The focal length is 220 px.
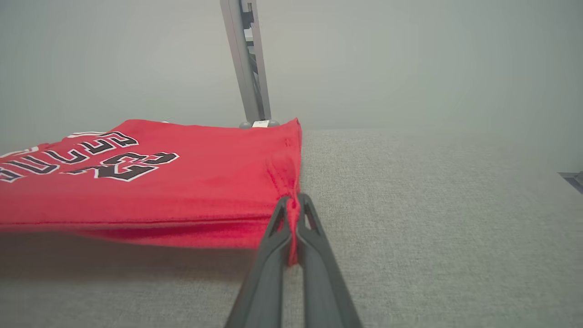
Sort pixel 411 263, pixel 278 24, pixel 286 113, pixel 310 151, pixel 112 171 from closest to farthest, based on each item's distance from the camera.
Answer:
pixel 411 263
pixel 112 171
pixel 310 151
pixel 278 24
pixel 286 113

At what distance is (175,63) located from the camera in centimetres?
52.8

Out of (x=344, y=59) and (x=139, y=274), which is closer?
(x=139, y=274)

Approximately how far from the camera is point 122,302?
147 mm

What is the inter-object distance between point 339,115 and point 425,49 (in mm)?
223

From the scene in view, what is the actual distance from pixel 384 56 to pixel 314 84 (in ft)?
0.518

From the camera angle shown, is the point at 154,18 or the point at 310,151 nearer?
the point at 310,151

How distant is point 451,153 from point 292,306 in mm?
249

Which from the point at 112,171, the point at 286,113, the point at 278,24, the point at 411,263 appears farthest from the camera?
the point at 286,113

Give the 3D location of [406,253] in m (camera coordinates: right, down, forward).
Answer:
(0.086, 0.054, 0.165)

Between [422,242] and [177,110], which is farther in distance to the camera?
[177,110]

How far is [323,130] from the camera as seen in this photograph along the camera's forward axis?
32.5cm

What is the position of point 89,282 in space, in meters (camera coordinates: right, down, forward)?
(-0.147, 0.075, 0.159)

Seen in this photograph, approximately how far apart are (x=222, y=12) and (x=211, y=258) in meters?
0.505

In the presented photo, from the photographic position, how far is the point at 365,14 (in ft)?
1.416

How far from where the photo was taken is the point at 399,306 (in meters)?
0.138

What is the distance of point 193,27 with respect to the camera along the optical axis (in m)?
0.476

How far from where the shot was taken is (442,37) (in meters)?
0.439

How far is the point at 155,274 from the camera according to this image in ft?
0.529

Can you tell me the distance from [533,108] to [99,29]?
1025 mm

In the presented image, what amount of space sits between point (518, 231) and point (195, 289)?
253mm

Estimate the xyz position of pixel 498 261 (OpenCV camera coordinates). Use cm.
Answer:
(15.1, 5.9, 15.7)

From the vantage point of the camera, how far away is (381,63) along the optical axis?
0.485 metres
